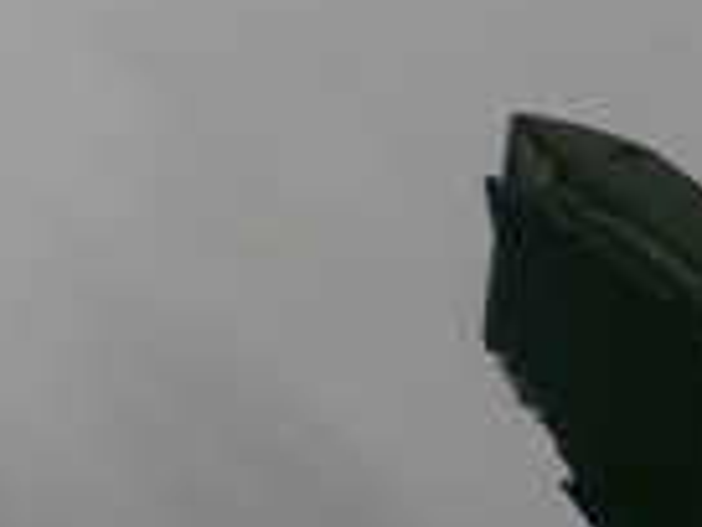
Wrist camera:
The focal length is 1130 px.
Distance of the surface at <240, 291> from the lens?
A. 0.345m
B. 0.201m
B
Please report the distance between the lens and the surface at <642, 193>.
A. 0.138m
B. 0.092m
B
does the surface at <518, 255> sit further than 0.06m away from the lens
A. No
B. Yes
B
What's the z-distance of the surface at <18, 12> from the camera?
A. 0.334m
B. 0.135m
C. 0.086m
D. 0.212m
D
distance from camera to the surface at <616, 405>?
A. 0.091m
B. 0.177m
A
Estimate depth: the surface at <544, 297>.
A. 0.100m
B. 1.007m
C. 0.216m
D. 0.466m
A
How far back from the lens is the surface at <554, 2>?
A. 0.422m
B. 0.838m
C. 0.213m
D. 0.107m
C
Work out how far the surface at <554, 2> is from the surface at <518, 255>.
A. 0.121m
B. 0.253m
A
